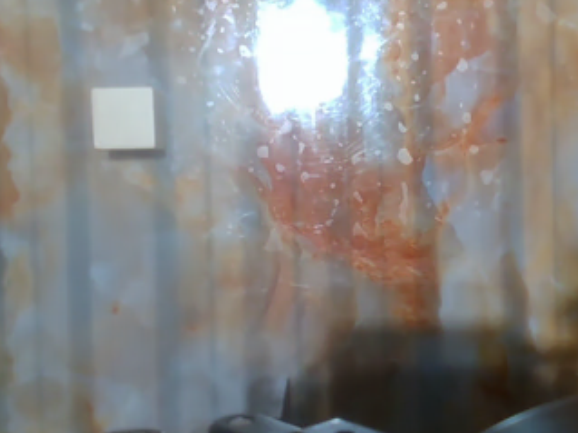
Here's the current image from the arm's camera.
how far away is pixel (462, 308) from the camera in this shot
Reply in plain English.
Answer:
Around 42.7 centimeters.
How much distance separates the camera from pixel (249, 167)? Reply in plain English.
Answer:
I'd estimate 42.9 centimeters.
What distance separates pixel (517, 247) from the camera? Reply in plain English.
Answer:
Close to 42.4 centimeters.
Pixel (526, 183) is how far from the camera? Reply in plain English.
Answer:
It's roughly 42.2 centimeters from the lens.
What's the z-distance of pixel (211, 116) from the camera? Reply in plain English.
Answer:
42.8 centimeters from the camera.
